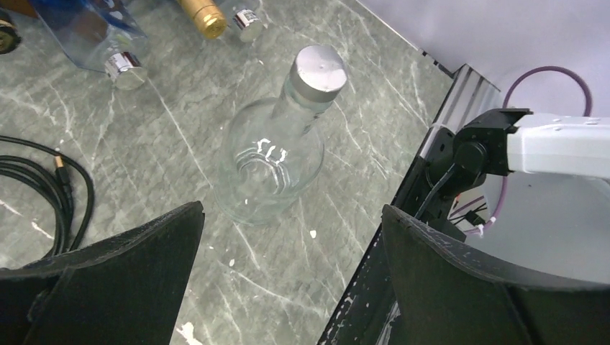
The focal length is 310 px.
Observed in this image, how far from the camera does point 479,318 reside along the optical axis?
67mm

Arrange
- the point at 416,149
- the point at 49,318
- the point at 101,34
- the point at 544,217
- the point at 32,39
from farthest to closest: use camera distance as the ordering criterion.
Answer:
the point at 544,217
the point at 416,149
the point at 32,39
the point at 101,34
the point at 49,318

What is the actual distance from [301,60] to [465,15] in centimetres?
53.9

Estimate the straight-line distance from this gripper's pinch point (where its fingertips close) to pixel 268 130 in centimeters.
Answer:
10.8

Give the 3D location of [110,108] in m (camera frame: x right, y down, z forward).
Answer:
(-0.233, -0.079, 0.369)

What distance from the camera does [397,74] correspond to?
55.5 centimetres

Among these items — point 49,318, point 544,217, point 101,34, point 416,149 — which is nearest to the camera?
point 49,318

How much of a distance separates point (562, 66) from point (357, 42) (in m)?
0.36

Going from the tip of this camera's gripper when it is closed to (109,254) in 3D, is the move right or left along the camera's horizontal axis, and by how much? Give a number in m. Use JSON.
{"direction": "left", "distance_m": 0.047}

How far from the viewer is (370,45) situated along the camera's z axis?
0.56 m

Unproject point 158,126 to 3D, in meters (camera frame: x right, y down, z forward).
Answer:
(-0.180, -0.060, 0.381)

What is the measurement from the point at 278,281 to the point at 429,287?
0.961 feet

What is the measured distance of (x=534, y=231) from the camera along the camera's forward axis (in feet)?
1.72

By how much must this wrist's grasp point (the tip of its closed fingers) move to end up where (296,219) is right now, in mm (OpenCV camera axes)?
(-4, 40, 249)

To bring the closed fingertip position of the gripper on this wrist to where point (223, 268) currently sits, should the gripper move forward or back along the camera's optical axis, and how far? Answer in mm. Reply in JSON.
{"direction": "forward", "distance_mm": 200}

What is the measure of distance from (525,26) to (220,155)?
1.821 feet

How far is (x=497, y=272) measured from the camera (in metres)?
0.07

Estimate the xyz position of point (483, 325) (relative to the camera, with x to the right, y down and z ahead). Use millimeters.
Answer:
(38, 32, 66)

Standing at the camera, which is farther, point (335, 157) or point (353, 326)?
point (335, 157)

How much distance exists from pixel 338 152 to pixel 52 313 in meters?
0.41

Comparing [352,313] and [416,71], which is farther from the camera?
[416,71]

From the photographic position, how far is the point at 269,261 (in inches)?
14.51

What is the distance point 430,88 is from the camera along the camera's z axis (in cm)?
57.1

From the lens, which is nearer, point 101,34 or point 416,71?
point 101,34

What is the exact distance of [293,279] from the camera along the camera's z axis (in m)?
0.37

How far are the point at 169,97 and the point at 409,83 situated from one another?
15.78 inches

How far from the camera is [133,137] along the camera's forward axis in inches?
14.43
